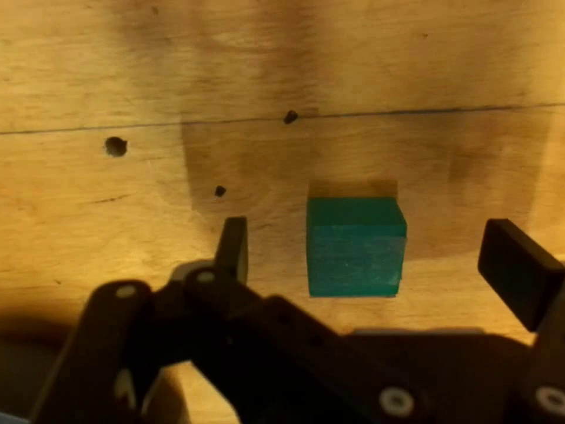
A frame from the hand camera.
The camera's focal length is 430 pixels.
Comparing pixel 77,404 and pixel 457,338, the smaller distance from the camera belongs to pixel 77,404.
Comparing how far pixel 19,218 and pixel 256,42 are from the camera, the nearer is pixel 256,42.
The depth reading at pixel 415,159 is 19.1 cm.
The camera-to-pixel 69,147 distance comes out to 19.0 cm.
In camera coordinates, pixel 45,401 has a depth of 7.5 cm.
